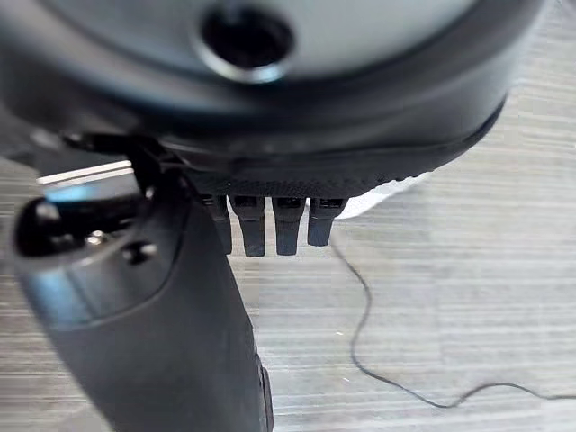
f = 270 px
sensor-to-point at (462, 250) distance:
683mm
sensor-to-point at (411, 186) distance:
699mm
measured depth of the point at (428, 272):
665mm
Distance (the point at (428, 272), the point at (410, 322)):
130mm
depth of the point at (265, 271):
628mm
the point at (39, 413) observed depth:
548mm
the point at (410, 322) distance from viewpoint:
641mm
